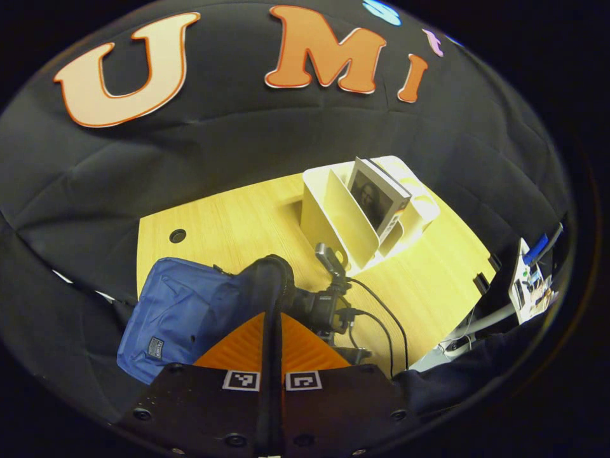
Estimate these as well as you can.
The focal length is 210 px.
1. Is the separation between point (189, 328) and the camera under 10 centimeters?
no
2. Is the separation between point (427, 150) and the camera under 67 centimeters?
no
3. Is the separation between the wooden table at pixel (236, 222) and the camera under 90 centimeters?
yes
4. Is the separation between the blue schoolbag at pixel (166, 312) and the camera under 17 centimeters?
no
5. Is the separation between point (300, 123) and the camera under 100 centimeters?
yes
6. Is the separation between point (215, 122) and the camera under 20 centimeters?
no
